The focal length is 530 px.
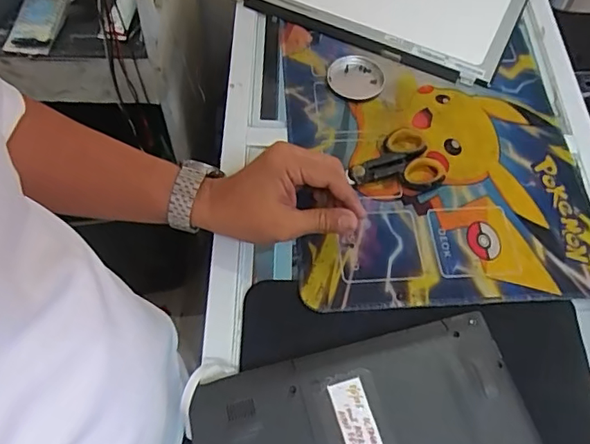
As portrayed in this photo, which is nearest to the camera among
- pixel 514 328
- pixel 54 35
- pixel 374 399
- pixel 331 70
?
pixel 374 399

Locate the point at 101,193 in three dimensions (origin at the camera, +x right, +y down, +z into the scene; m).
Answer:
(-0.172, -0.026, 0.469)

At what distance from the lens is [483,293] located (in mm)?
467

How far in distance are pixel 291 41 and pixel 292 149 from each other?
227mm

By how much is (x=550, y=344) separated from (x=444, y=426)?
125 mm

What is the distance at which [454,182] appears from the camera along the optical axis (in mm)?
524

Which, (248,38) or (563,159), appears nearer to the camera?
(563,159)

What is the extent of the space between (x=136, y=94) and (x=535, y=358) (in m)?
0.899

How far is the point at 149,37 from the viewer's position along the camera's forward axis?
96.6cm

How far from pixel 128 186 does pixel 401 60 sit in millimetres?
340

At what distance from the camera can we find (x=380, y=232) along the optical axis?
0.498 metres

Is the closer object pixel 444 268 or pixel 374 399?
pixel 374 399

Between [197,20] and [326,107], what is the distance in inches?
33.50

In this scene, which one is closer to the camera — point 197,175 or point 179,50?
point 197,175

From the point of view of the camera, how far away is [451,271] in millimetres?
476

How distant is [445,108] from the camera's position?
571 millimetres

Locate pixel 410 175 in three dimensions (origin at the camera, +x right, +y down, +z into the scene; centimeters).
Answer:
(11.3, -4.5, 51.4)

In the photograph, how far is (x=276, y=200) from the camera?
0.433 meters

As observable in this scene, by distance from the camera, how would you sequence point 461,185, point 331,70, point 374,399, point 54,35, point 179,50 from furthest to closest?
point 179,50, point 54,35, point 331,70, point 461,185, point 374,399

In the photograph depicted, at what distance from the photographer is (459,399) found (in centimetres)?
40.1

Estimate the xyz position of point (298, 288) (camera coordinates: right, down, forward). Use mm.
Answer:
(3, 58, 465)

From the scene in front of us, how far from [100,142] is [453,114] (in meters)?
0.359

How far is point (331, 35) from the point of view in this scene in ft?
2.039
